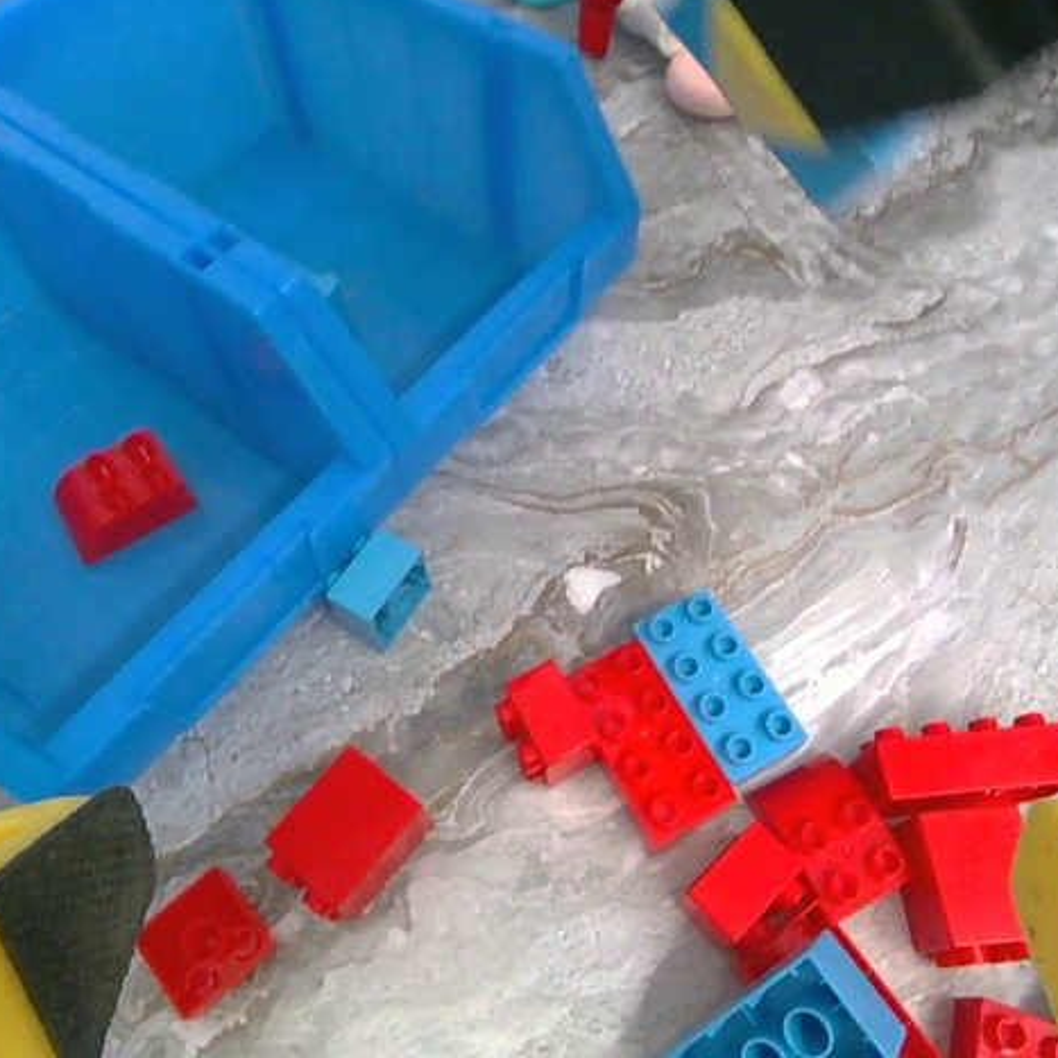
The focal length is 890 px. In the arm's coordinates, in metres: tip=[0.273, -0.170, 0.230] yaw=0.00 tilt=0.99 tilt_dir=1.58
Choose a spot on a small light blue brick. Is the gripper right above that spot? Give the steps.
Small light blue brick: at (746, 723)
Spot straight below the gripper: (588, 984)
Gap right in the picture ≈ 0.055 m
Gap up in the picture ≈ 0.077 m
Picture right, in the arm's axes = (cos(yaw), sin(yaw)) = (cos(0.00), sin(0.00)) = (1.000, 0.000)
Picture up, in the arm's axes = (-sin(yaw), cos(yaw)) = (0.000, 1.000)
Move = gap right × picture right + gap up × picture up = 0.055 × (1.000, 0.000) + 0.077 × (0.000, 1.000) = (0.055, 0.077) m
Goal = tip + move = (0.273, -0.170) + (0.055, 0.077) = (0.328, -0.093) m
Length of the move = √(0.055² + 0.077²) = 0.095 m
Lined up (within 0.02 m)? 0.095 ≥ 0.02, so no
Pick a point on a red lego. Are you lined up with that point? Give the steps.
Red lego: at (338, 843)
Spot straight below the gripper: (588, 984)
Gap right in the picture ≈ -0.075 m
Gap up in the picture ≈ 0.036 m
Picture right, in the arm's axes = (cos(yaw), sin(yaw)) = (cos(0.00), sin(0.00)) = (1.000, 0.000)
Picture up, in the arm's axes = (-sin(yaw), cos(yaw)) = (0.000, 1.000)
Move = gap right × picture right + gap up × picture up = -0.075 × (1.000, 0.000) + 0.036 × (0.000, 1.000) = (-0.075, 0.036) m
Goal = tip + move = (0.273, -0.170) + (-0.075, 0.036) = (0.198, -0.134) m
Length of the move = √((-0.075)² + 0.036²) = 0.083 m
Lined up (within 0.02 m)? 0.083 ≥ 0.02, so no
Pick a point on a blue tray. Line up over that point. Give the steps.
Blue tray: at (268, 218)
Spot straight below the gripper: (588, 984)
Gap right in the picture ≈ -0.153 m
Gap up in the picture ≈ 0.334 m
Picture right, in the arm's axes = (cos(yaw), sin(yaw)) = (cos(0.00), sin(0.00)) = (1.000, 0.000)
Picture up, in the arm's axes = (-sin(yaw), cos(yaw)) = (0.000, 1.000)
Move = gap right × picture right + gap up × picture up = -0.153 × (1.000, 0.000) + 0.334 × (0.000, 1.000) = (-0.153, 0.334) m
Goal = tip + move = (0.273, -0.170) + (-0.153, 0.334) = (0.120, 0.164) m
Length of the move = √((-0.153)² + 0.334²) = 0.367 m
Lined up already (within 0.02 m)? 0.367 ≥ 0.02, so no
